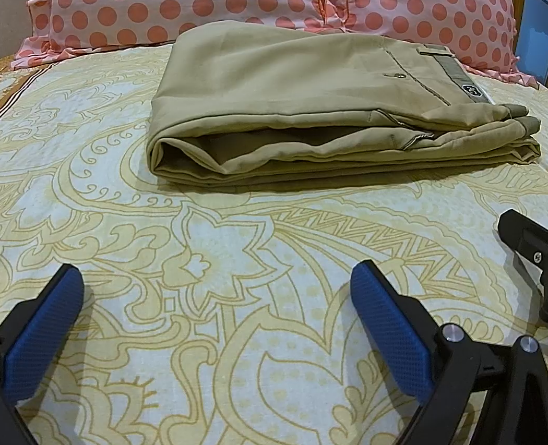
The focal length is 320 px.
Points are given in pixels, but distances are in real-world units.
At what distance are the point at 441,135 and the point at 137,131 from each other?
0.194 metres

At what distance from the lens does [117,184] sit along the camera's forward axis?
148 millimetres

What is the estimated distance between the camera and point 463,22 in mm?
388

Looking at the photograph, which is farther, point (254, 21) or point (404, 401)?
point (254, 21)

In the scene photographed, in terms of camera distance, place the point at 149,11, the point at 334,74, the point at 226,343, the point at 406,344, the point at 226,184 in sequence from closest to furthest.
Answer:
the point at 406,344 → the point at 226,343 → the point at 226,184 → the point at 334,74 → the point at 149,11

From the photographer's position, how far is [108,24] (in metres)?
0.327

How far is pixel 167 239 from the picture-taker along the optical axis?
0.128m

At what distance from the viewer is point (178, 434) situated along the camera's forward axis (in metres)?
0.076

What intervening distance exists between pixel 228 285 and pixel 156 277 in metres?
0.028

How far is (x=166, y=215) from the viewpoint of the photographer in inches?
5.42

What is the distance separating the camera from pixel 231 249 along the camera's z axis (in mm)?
129

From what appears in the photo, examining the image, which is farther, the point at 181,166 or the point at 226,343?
the point at 181,166

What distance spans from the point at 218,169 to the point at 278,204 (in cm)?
3.3

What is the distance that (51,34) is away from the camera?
12.75 inches

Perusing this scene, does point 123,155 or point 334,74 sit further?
point 334,74

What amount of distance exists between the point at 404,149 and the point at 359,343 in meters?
0.106

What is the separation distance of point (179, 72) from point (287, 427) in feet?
0.730

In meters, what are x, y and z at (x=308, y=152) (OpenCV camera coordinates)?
(0.017, -0.033, 0.150)

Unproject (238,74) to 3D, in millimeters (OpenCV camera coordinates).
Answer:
(-24, -110, 221)

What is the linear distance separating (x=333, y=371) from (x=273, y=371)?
0.020m

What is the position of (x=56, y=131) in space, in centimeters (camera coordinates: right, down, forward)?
(-15.4, -6.2, 18.3)

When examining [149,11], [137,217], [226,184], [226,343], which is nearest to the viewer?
[226,343]

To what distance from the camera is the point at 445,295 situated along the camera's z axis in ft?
0.394
